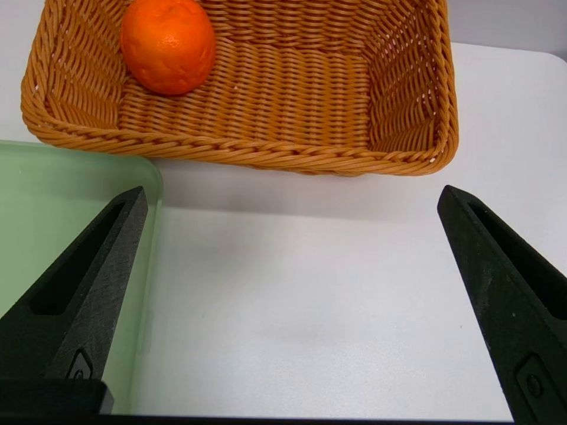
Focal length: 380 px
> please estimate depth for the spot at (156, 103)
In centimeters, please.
Approximately 33.0 centimeters.
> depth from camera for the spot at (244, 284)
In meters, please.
Looks like 0.311 meters.
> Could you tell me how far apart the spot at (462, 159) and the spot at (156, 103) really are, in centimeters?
About 29.1 centimeters.
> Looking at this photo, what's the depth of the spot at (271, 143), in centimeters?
Approximately 24.9 centimeters.
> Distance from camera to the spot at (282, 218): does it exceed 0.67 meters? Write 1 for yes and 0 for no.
0
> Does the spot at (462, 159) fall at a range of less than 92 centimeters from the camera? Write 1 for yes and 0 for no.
1
